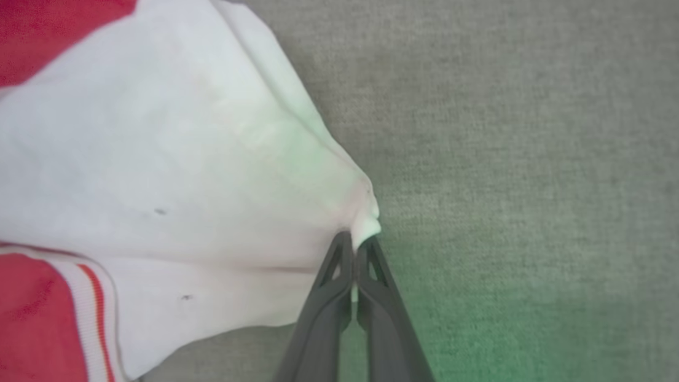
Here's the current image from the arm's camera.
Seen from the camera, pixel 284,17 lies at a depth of 11.5 cm.
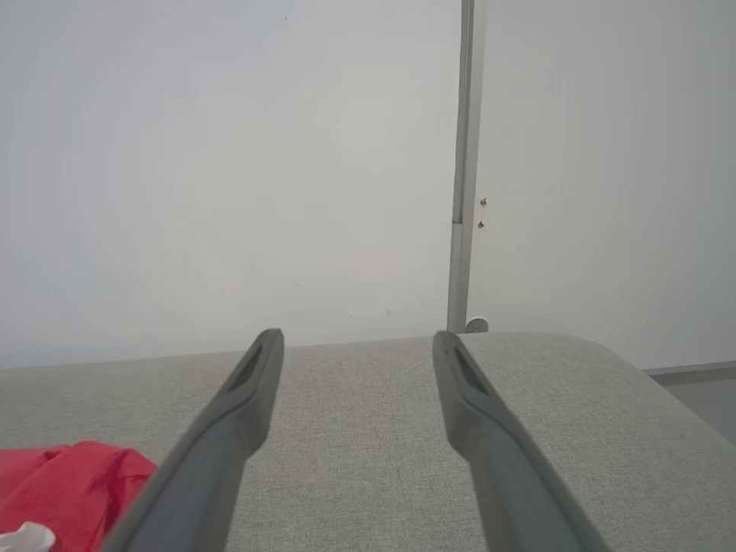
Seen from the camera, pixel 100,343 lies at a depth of 58.7 cm.
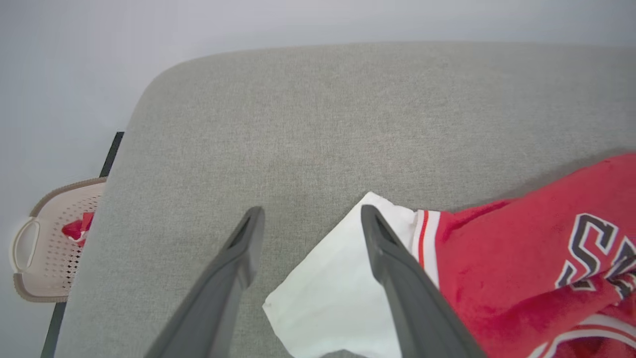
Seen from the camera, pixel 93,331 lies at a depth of 20.3 cm.
